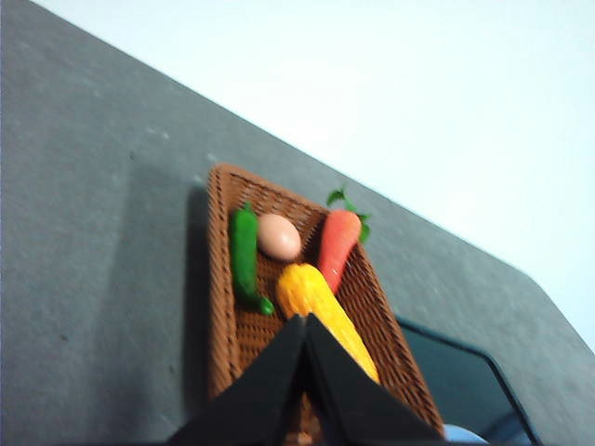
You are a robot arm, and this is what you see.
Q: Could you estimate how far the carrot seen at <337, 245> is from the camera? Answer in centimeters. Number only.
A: 45.8
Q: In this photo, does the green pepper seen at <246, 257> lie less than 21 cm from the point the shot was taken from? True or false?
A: false
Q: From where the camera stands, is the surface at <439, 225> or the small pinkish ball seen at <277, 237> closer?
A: small pinkish ball seen at <277, 237>
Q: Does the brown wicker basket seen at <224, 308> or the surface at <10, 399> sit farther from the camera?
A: brown wicker basket seen at <224, 308>
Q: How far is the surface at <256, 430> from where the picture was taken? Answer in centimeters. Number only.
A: 6.9
